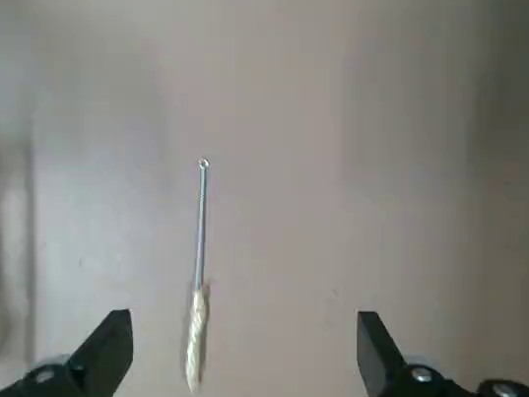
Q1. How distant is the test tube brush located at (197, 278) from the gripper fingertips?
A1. The fingertips are 17.7 cm from the test tube brush located at (197, 278).

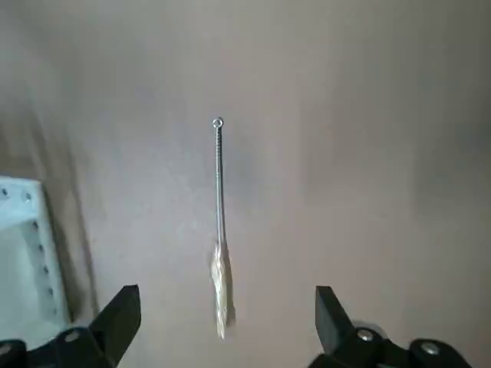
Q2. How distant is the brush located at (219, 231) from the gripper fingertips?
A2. The fingertips are 9.8 cm from the brush located at (219, 231).

